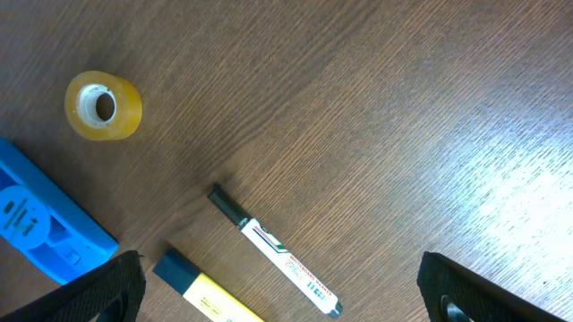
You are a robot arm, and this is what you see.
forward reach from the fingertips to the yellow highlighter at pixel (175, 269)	0.104 meters.
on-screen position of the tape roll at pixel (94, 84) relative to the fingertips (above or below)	Above.
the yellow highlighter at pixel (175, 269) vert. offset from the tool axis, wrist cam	Down by 0.107 meters.
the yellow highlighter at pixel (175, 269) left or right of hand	Left.
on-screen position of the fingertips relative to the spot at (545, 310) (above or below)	Above.
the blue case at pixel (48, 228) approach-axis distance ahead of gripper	0.117 meters.
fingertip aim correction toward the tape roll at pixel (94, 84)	Left by 0.150 meters, up by 0.031 meters.
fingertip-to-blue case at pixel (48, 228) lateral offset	Left by 0.193 meters.
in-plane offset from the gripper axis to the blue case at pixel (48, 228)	Left by 0.193 meters, down by 0.077 meters.
